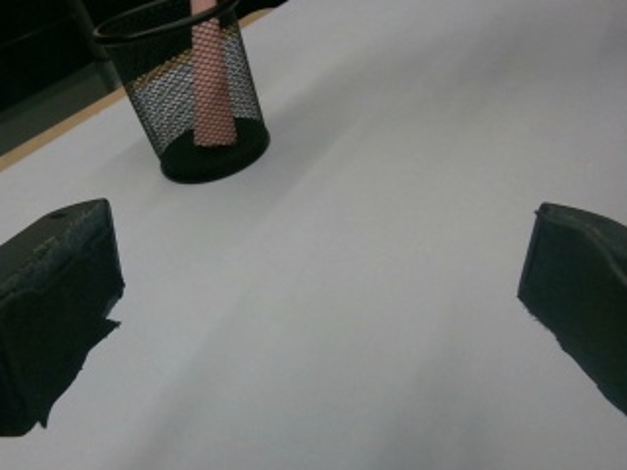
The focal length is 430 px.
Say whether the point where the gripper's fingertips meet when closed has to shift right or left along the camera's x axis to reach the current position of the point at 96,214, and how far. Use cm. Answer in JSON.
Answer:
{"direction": "left", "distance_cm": 4.2}

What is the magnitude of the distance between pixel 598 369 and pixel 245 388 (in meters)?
0.12

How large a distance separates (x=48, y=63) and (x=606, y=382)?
6.370 ft

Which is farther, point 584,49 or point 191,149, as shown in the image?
point 584,49

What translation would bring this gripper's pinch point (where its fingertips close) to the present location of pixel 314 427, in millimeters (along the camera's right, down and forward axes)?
(2, 73, 42)

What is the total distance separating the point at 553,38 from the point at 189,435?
0.41m

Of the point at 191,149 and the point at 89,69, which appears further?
the point at 89,69

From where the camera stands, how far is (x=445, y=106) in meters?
0.31

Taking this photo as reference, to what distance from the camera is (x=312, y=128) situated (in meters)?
0.32

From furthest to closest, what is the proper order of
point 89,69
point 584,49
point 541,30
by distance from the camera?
point 89,69 > point 541,30 > point 584,49

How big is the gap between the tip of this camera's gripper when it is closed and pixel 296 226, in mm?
129

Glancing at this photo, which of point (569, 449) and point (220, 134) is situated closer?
point (569, 449)

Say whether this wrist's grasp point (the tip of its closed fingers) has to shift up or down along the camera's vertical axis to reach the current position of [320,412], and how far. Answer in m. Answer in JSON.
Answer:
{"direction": "down", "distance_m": 0.069}

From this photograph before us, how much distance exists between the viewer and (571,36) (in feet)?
1.20

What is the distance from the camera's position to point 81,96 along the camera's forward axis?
5.496 ft

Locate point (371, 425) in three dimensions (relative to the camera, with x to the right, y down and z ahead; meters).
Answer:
(0.020, 0.066, 0.147)

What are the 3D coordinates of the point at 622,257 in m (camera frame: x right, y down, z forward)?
(0.045, 0.003, 0.065)

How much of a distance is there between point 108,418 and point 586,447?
0.17m

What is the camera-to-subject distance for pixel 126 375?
0.18 m

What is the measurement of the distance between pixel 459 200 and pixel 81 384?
0.20 meters

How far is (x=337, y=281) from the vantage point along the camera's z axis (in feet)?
0.66

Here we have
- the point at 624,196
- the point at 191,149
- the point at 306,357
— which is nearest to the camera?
the point at 306,357

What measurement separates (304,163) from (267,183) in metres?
0.03

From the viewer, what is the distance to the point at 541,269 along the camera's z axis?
81 mm

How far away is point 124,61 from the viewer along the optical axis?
23.7cm

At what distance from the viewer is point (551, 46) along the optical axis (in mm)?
358

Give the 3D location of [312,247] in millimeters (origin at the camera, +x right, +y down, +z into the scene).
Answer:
(-1, 7, 221)
